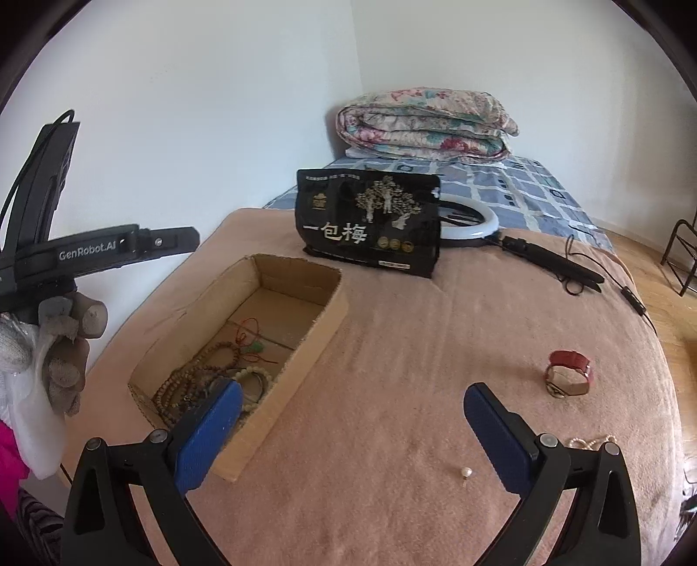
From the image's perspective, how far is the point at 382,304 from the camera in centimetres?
35.8

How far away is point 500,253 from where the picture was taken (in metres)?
0.420

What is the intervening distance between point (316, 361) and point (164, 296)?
14.09 inches

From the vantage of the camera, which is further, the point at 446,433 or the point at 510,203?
the point at 510,203

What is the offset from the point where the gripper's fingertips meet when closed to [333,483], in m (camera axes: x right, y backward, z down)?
(-0.015, -0.069, 0.123)

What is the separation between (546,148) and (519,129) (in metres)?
0.192

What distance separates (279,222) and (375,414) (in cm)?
48.2

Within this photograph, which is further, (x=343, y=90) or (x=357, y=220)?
(x=343, y=90)

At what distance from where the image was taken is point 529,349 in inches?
10.70

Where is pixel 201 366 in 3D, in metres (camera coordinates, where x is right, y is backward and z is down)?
(-0.191, -0.300, 0.083)

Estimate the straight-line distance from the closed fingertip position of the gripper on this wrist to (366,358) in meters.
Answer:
0.171

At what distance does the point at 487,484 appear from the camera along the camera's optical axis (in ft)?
0.572

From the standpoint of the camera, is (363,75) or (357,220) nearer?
(357,220)

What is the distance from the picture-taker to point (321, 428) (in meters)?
0.240

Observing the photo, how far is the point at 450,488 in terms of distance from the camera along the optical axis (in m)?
0.180

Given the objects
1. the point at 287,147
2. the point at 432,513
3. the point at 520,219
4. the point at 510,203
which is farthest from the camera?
the point at 287,147

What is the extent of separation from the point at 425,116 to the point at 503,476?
1136mm

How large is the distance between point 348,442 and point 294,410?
66 millimetres

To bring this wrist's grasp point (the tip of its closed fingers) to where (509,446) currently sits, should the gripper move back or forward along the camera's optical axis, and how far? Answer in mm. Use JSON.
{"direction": "back", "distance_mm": 64}

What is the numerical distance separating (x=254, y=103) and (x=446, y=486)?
0.914 meters

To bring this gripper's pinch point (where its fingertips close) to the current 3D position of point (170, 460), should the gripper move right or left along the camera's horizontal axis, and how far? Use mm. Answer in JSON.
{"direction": "left", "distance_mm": 54}

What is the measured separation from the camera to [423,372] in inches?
10.81

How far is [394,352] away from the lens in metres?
0.299

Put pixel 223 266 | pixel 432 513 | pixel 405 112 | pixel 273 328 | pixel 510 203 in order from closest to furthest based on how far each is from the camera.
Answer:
1. pixel 432 513
2. pixel 273 328
3. pixel 223 266
4. pixel 510 203
5. pixel 405 112

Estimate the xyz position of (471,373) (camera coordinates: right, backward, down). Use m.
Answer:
(0.132, -0.264, 0.077)

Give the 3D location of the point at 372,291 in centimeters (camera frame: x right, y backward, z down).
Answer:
(3.2, -38.1, -1.6)

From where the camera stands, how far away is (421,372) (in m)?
0.275
